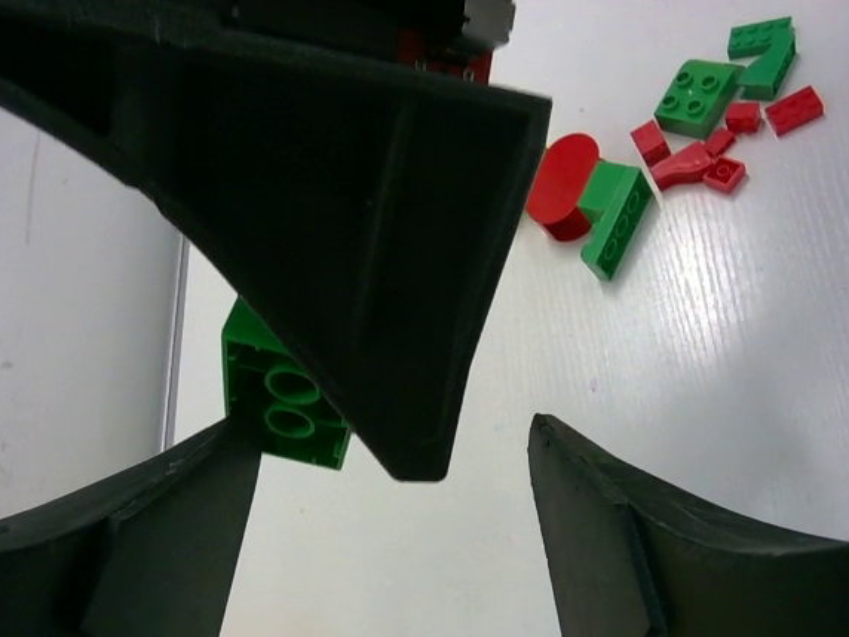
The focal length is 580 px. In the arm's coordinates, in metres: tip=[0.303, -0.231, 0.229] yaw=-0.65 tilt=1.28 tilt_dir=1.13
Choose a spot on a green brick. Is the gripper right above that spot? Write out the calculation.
Green brick: at (701, 89)
Going straight down, the gripper lands at: (390, 427)
Offset right in the image ≈ 0.072 m
Offset up in the image ≈ 0.233 m
Image right, in the arm's axes = (cos(yaw), sin(yaw)) = (cos(-0.65), sin(-0.65)) = (0.796, -0.605)
Image up, in the arm's axes = (-sin(yaw), cos(yaw)) = (0.605, 0.796)
Move = offset right × image right + offset up × image up = 0.072 × (0.796, -0.605) + 0.233 × (0.605, 0.796) = (0.198, 0.142) m
Goal = tip + move = (0.303, -0.231) + (0.198, 0.142) = (0.501, -0.089) m
Distance to move = √(0.198² + 0.142²) = 0.244 m
Lined up (within 0.02 m)? 0.244 ≥ 0.02, so no
